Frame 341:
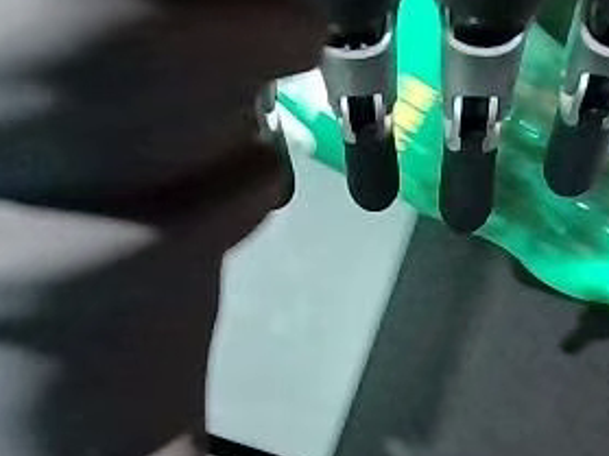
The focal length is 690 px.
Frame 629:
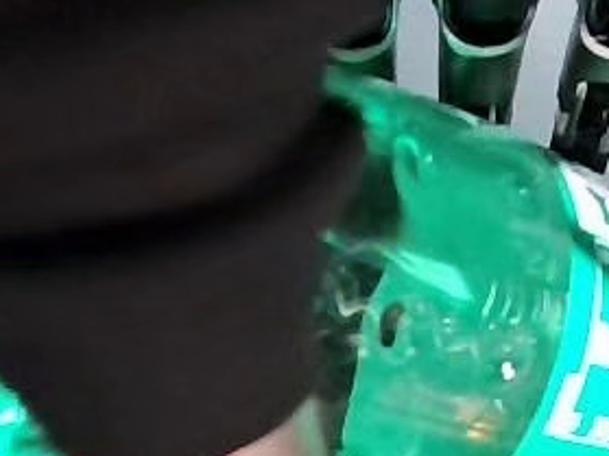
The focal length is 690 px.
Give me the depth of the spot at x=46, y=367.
approximately 6.3 cm
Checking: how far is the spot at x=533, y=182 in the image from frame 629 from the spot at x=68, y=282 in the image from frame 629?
approximately 7.7 cm
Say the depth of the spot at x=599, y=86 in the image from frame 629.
approximately 12.7 cm
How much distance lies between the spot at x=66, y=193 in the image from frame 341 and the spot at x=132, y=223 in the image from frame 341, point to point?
approximately 0.5 cm
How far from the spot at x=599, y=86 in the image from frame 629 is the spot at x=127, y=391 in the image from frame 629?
approximately 10.1 cm
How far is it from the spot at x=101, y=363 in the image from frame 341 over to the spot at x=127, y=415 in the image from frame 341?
approximately 0.7 cm
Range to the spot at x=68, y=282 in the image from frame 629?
approximately 5.7 cm
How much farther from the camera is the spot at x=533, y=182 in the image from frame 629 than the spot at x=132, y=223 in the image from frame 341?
5.4 cm
